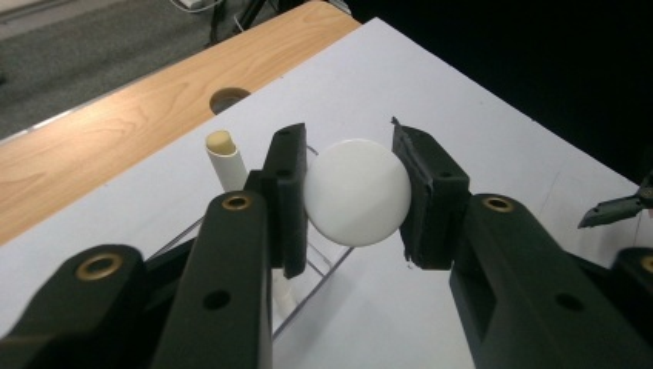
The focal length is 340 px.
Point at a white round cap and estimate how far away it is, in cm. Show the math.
Pixel: (356, 182)
Endpoints: (357, 140), (357, 245)
Size in the image = 245 − 140 = 105 px
Physical size ≈ 3.0 cm
Depth = focal length × physical size ÷ size in the image = 340 × 3.0 ÷ 105 = 9.7 cm
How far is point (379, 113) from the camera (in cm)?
36.5
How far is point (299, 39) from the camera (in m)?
0.43
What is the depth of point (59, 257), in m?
0.23
